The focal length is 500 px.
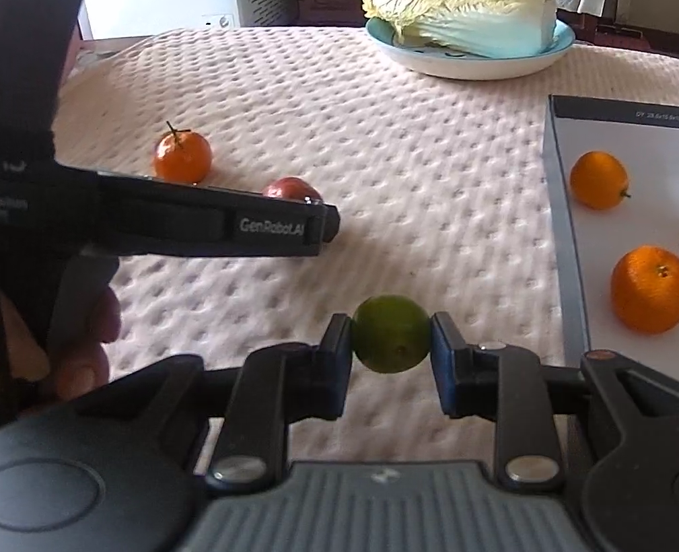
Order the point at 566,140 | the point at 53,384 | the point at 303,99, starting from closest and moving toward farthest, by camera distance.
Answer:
the point at 53,384, the point at 566,140, the point at 303,99

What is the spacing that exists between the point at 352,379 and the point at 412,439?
0.04 metres

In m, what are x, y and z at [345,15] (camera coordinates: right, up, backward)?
(0.009, 0.994, -1.743)

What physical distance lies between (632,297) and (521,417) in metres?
0.14

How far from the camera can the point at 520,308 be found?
0.717 ft

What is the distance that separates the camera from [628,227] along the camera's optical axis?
9.43 inches

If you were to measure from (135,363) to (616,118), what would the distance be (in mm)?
313

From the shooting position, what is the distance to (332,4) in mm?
1726

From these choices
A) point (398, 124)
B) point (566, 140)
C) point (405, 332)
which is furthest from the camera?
point (398, 124)

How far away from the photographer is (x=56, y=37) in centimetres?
10.4

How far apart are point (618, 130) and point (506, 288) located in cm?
15.0

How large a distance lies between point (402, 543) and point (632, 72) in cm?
50.1

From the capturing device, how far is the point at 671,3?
150.4cm

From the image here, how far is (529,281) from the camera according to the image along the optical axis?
231 mm

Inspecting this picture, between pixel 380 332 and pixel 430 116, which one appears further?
pixel 430 116

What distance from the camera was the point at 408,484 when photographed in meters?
0.06

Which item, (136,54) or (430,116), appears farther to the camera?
(136,54)

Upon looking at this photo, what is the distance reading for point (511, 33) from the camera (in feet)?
1.24

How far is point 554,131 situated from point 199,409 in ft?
0.78

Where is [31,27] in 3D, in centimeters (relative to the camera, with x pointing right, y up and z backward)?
(-8.0, 5.8, -9.7)

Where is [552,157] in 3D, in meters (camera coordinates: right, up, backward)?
(0.115, 0.062, -0.248)

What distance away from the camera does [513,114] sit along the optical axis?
35.1 centimetres

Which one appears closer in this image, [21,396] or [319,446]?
[21,396]
